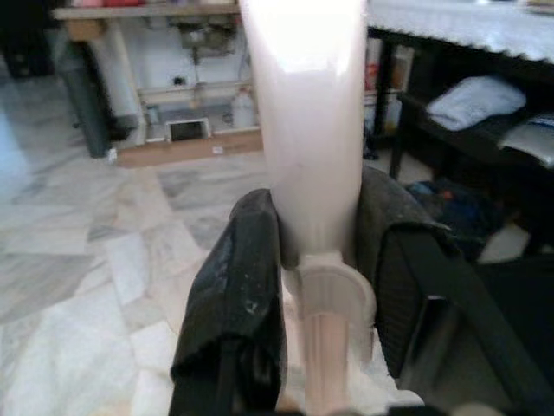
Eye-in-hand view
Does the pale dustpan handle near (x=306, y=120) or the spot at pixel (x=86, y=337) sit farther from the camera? the spot at pixel (x=86, y=337)
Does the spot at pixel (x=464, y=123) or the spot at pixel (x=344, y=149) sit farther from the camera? the spot at pixel (x=464, y=123)
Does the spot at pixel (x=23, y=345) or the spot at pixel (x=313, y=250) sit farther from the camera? the spot at pixel (x=23, y=345)
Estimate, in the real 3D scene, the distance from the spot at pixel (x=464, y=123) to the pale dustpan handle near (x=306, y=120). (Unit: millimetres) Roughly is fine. approximately 1104 mm
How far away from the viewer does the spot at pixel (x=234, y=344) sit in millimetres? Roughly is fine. approximately 77 mm
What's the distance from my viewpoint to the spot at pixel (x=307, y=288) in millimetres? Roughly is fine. approximately 77 mm
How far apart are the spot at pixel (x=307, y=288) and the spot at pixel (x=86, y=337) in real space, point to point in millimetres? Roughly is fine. approximately 1096 mm
